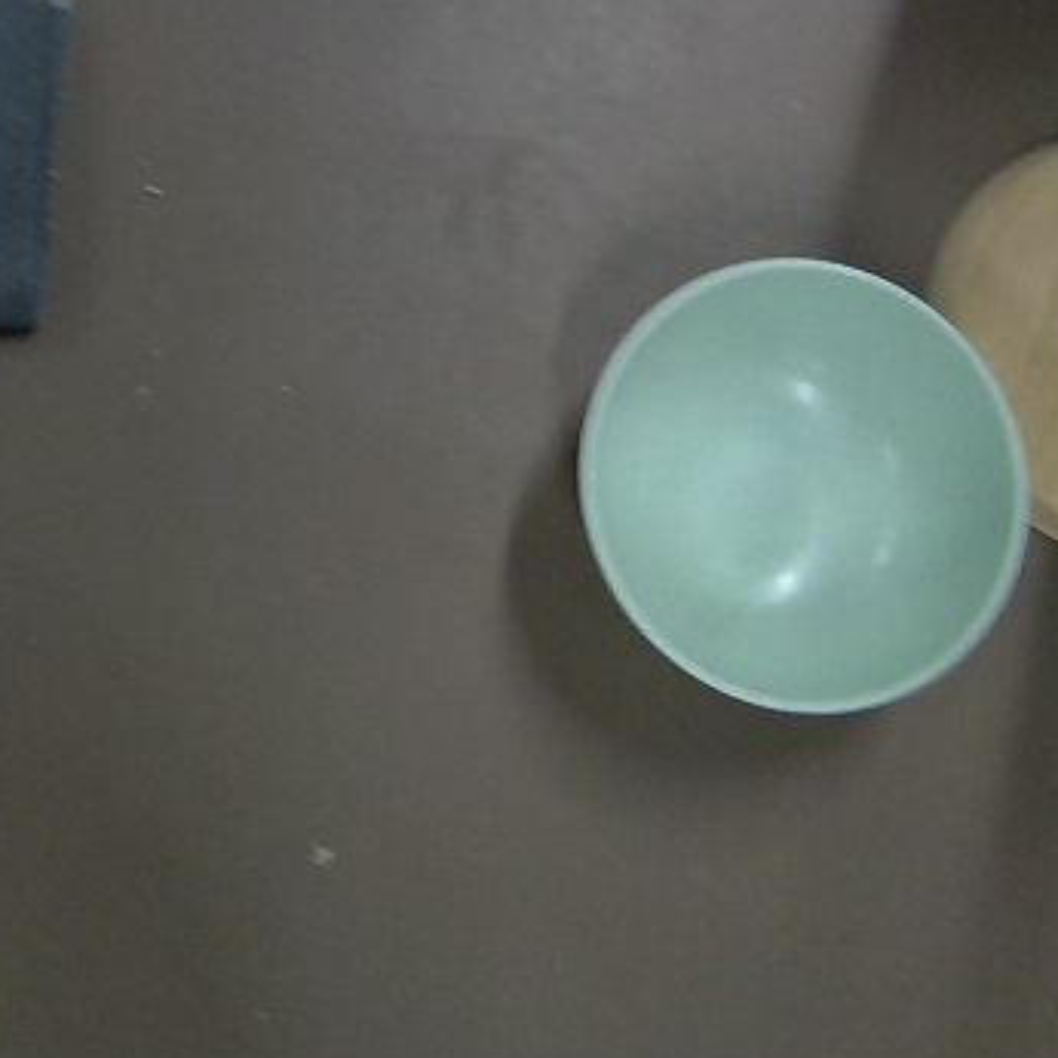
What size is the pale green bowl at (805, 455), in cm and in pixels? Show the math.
Actual size ≈ 13.3 cm
Edges: (803, 262), (803, 709)
Apparent size = 709 - 262 = 447 px
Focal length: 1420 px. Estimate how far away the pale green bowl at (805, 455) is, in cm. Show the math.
Depth = focal length · actual size / apparent size = 1420 · 13.3 / 447 = 42.3 cm
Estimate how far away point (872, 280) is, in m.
0.430
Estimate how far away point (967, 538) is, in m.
0.430
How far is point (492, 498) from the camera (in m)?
0.460
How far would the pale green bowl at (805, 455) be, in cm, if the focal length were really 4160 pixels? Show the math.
Depth = focal length · actual size / apparent size = 4160 · 13.3 / 447 = 123.8 cm
